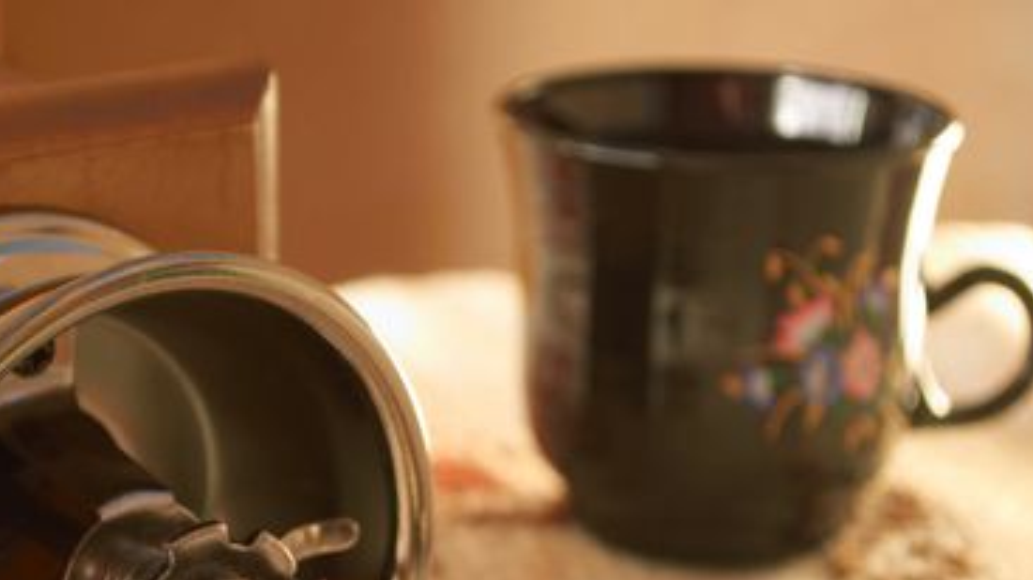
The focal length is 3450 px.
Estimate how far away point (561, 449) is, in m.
0.595
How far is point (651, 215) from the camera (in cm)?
56.2
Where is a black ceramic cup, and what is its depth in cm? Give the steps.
Location: (730, 299)
Edge pixels: (713, 68), (741, 558)
Span in pixels = sqrt((741 - 713)^2 + (558 - 68)^2) = 491 px
Physical span: about 8.2 cm
Depth = focal length * physical span / span in pixels = 3450 * 8.2 / 491 = 57.6 cm
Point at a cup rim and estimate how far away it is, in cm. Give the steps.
Location: (691, 156)
Edge pixels: (499, 105), (961, 122)
Span in pixels = sqrt((961 - 499)^2 + (122 - 105)^2) = 462 px
Physical span: about 8.0 cm
Depth = focal length * physical span / span in pixels = 3450 * 8.0 / 462 = 59.7 cm
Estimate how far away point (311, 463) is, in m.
0.504
